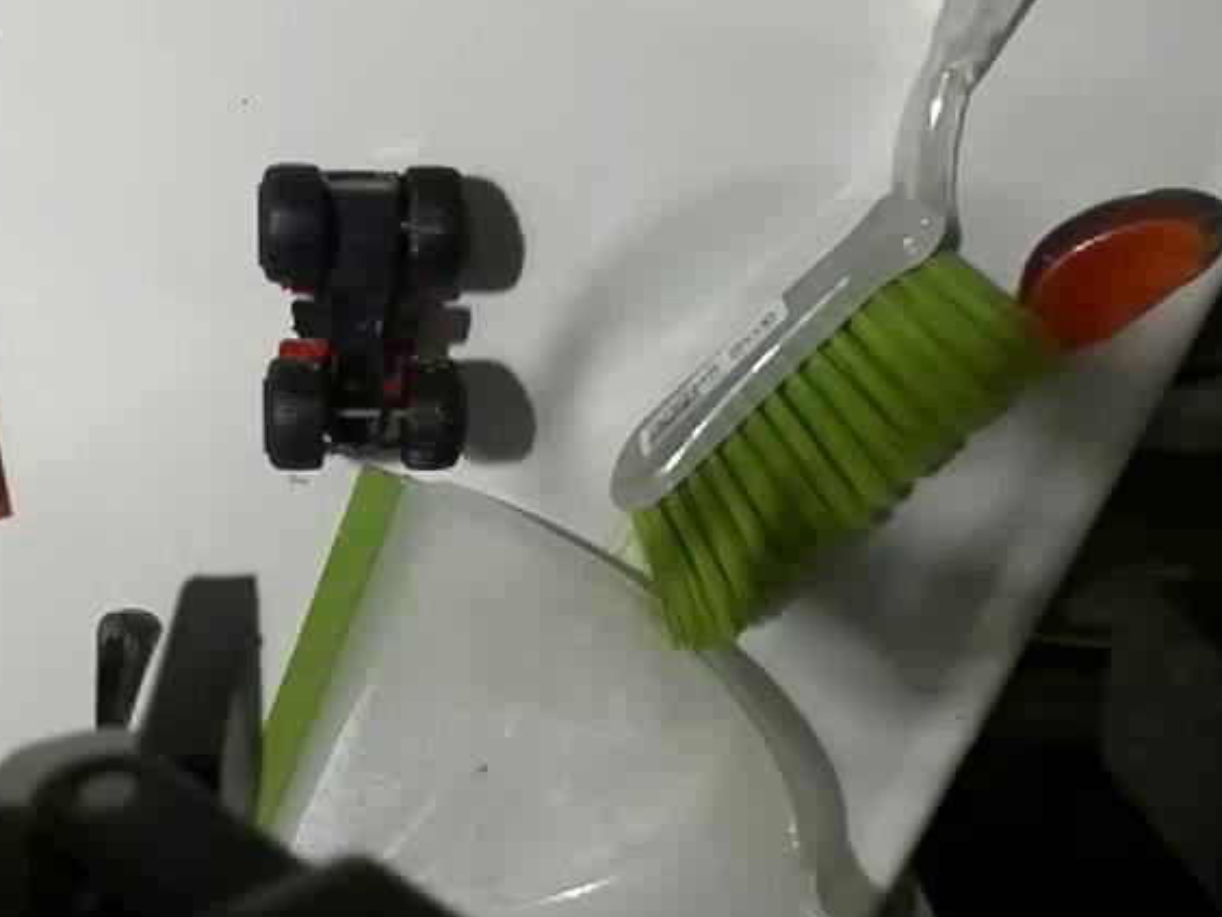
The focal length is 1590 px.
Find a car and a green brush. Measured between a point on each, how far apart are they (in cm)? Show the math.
Car: pixel (362, 317), depth ≈ 42.5 cm
Green brush: pixel (839, 434), depth ≈ 45.4 cm
Offset across the image ≈ 13.9 cm
Depth offset = 45.4 - 42.5 = 2.9 cm
Total distance = √(offset across the image² + depth offset²) = √(13.9² + 2.9²) = 14.2 cm
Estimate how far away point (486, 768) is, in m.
0.56
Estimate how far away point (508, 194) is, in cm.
44.2
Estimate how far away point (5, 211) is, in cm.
43.8
